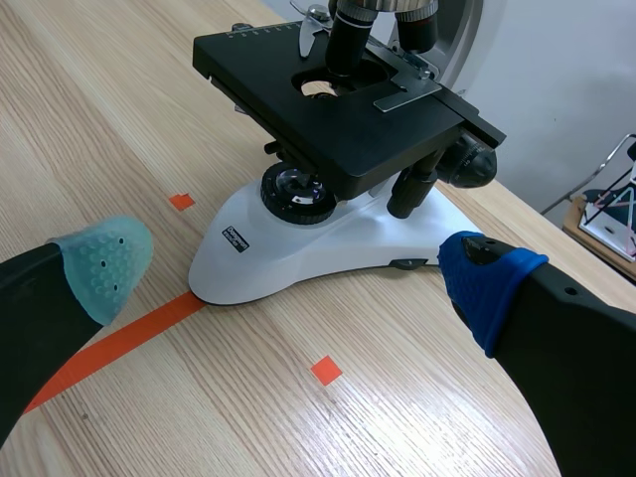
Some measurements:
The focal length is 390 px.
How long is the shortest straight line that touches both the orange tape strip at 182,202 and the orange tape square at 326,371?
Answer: roughly 19.6 cm
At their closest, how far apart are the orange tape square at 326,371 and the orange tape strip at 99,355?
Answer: roughly 10.4 cm
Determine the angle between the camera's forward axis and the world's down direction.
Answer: roughly 41°
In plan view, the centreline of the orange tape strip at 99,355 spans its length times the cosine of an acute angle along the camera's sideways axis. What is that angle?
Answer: roughly 43°
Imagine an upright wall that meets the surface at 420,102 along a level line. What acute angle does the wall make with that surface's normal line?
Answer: roughly 1°
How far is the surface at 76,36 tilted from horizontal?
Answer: roughly 0°
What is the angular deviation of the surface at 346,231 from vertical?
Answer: roughly 48°
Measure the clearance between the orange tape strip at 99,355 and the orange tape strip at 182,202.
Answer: roughly 9.6 cm
